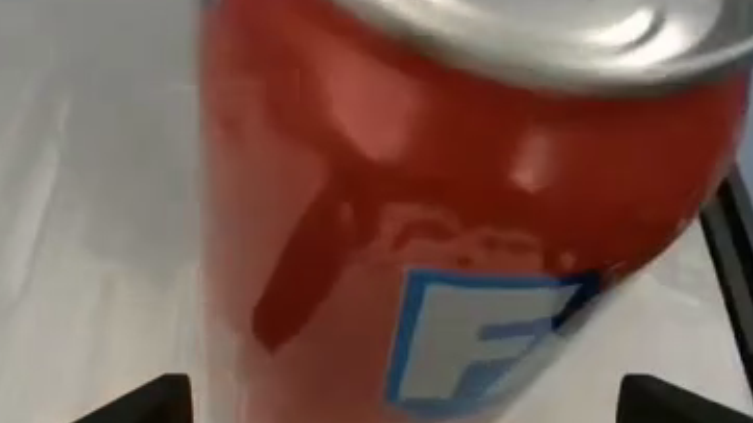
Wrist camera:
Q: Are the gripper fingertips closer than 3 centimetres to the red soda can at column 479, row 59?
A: nope
